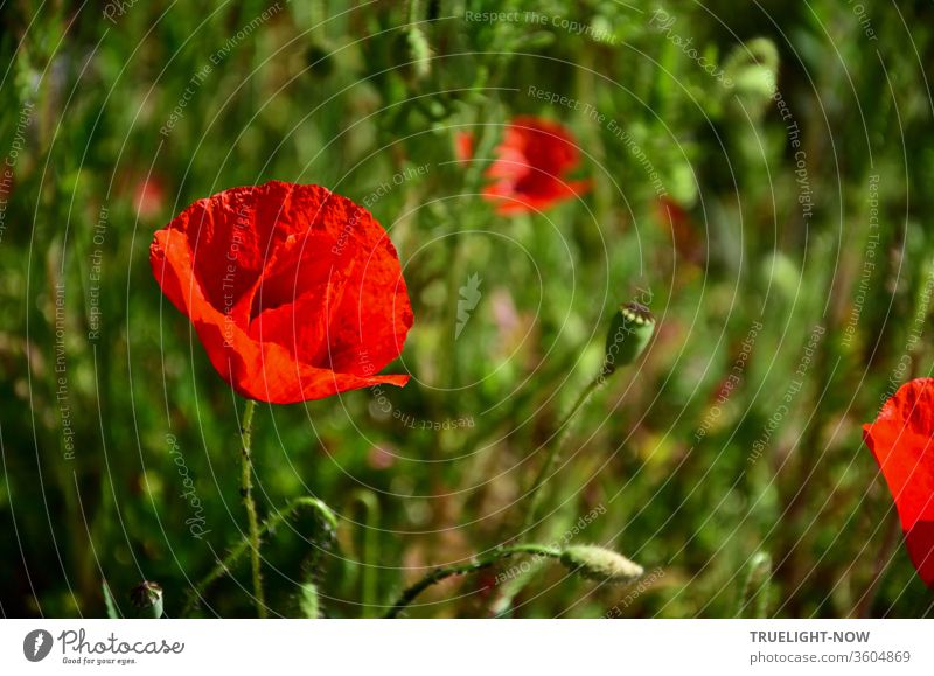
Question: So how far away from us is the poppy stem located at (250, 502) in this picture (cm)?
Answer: 38.1 centimetres

